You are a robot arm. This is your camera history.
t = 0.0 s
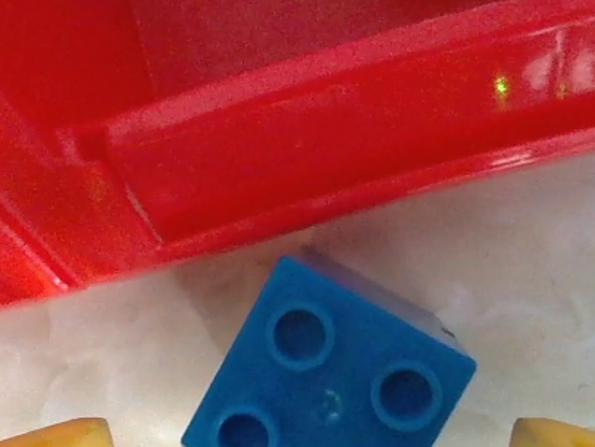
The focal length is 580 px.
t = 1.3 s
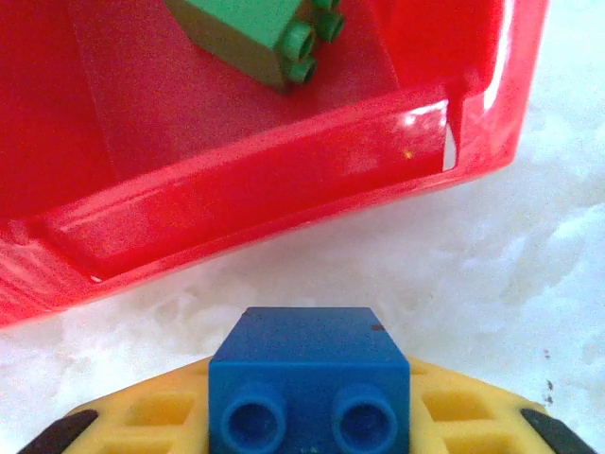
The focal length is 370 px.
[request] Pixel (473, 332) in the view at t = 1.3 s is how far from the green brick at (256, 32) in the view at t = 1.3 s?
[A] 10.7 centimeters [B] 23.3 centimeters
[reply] A
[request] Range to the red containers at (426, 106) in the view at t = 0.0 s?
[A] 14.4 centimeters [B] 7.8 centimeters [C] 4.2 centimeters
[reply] B
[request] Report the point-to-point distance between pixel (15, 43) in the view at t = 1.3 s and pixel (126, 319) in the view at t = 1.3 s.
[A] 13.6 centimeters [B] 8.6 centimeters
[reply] B
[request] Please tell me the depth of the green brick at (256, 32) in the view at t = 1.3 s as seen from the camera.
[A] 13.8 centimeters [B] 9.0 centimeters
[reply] B
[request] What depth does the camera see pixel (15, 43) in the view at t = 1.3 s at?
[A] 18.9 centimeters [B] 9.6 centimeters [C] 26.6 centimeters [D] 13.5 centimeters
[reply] B
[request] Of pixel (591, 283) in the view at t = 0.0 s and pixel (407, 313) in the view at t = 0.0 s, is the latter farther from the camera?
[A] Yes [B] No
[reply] B
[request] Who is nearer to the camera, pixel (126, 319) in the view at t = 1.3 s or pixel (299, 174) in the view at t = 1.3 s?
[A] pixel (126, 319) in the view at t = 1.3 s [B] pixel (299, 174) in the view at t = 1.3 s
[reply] B
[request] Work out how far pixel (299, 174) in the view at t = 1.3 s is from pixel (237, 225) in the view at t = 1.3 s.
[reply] 1.9 centimeters
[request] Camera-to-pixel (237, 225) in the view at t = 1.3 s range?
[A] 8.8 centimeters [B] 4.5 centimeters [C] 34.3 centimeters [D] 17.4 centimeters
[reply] A
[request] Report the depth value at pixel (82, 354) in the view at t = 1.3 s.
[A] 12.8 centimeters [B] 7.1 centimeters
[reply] A
